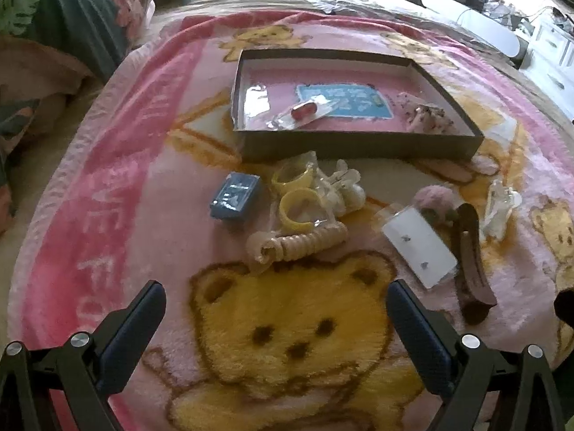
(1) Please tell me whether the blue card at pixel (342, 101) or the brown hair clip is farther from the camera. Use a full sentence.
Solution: In this photo, of the blue card at pixel (342, 101) and the brown hair clip, the more distant one is the blue card.
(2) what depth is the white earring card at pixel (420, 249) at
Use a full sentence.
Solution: The estimated depth of the white earring card at pixel (420, 249) from the camera is 19.1 cm.
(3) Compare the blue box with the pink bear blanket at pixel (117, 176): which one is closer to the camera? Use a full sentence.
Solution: Looking at the blue box and the pink bear blanket, what sits nearer the lens is the blue box.
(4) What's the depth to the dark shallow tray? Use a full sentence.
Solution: The dark shallow tray has a depth from the camera of 25.5 cm.
